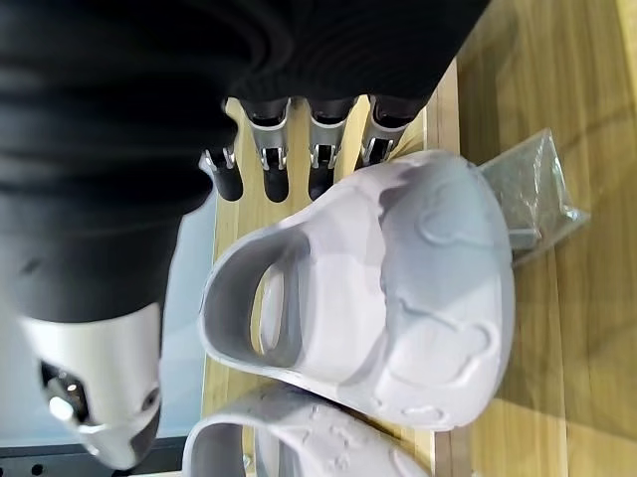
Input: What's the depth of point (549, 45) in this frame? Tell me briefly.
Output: 23.3 centimeters from the camera.
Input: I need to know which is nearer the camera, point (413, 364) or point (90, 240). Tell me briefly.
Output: That would be point (90, 240).
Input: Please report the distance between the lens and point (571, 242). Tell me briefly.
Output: I'd say 21.2 centimeters.
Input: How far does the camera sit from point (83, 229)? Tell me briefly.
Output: The camera is 5.1 centimeters from point (83, 229).
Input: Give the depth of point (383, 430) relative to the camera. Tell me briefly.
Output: Roughly 13.0 centimeters from the viewpoint.
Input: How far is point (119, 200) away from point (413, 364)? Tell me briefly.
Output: I'd say 8.1 centimeters.
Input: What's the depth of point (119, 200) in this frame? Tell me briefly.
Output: Roughly 5.1 centimeters from the viewpoint.
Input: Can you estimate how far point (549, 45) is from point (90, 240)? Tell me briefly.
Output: 32.3 centimeters or so.
